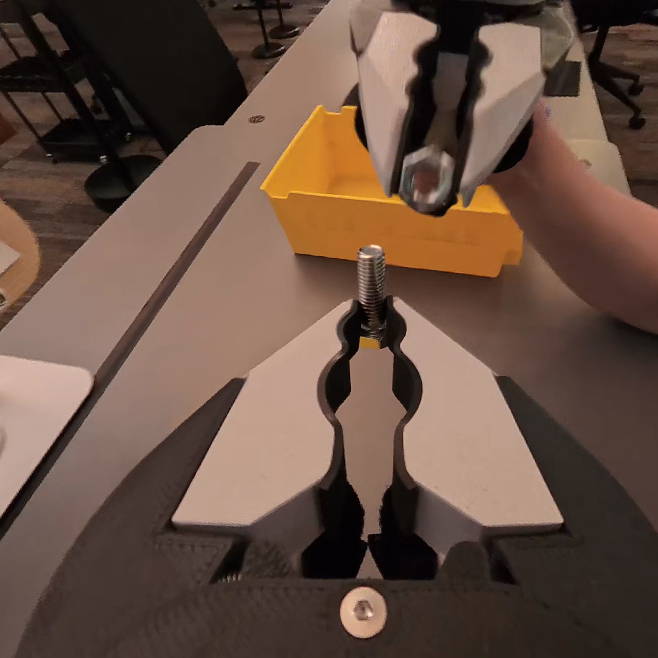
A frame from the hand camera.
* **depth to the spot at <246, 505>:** 2.7 inches
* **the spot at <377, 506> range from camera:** 12.7 inches
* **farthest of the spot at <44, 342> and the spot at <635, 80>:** The spot at <635, 80>
